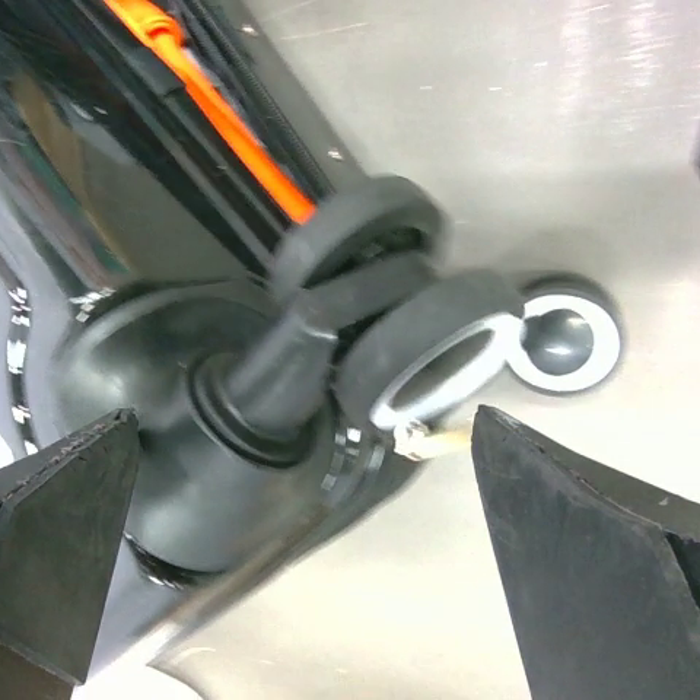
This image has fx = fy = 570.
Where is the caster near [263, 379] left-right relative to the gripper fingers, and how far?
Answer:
Should be 0.010 metres left.
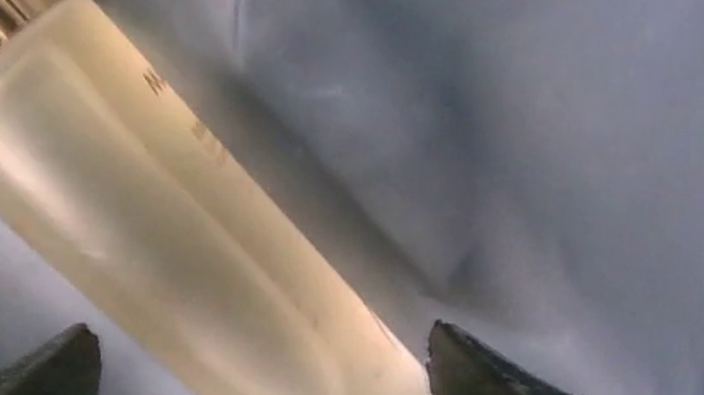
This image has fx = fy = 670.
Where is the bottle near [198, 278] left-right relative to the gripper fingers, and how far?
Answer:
Should be 0.012 metres left.
